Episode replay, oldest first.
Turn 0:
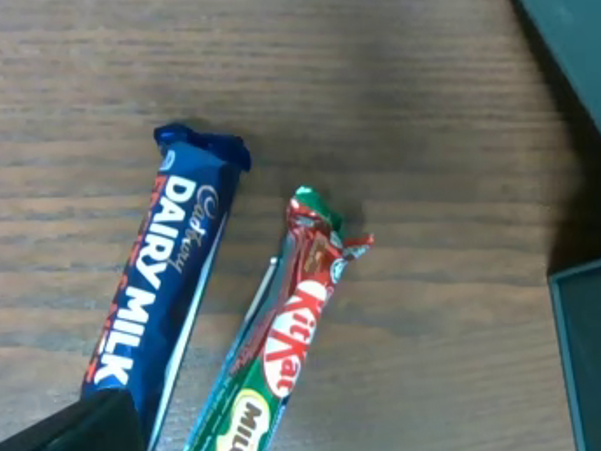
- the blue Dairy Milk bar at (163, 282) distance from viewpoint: 20.6cm
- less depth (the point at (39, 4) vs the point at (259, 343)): the point at (259, 343)
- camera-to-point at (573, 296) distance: 22.3cm
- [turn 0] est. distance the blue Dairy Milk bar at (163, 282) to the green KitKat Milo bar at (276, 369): 4.9cm
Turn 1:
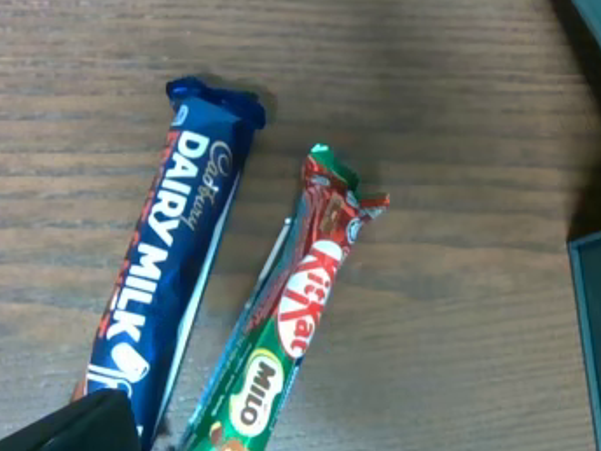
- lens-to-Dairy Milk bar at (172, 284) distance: 20.0cm
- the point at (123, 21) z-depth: 24.1cm
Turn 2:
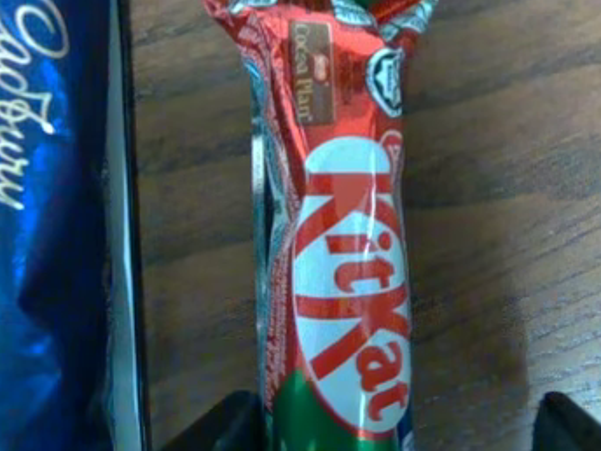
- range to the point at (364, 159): 7.4cm
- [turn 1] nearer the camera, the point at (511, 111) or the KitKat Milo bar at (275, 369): the KitKat Milo bar at (275, 369)
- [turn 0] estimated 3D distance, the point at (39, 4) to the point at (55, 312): 12.8cm
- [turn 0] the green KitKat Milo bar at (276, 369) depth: 19.8cm
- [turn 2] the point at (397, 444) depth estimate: 7.6cm
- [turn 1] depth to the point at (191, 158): 20.6cm
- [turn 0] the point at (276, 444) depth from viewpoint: 22.1cm
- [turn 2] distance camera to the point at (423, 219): 10.2cm
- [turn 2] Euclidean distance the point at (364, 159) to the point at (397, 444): 3.9cm
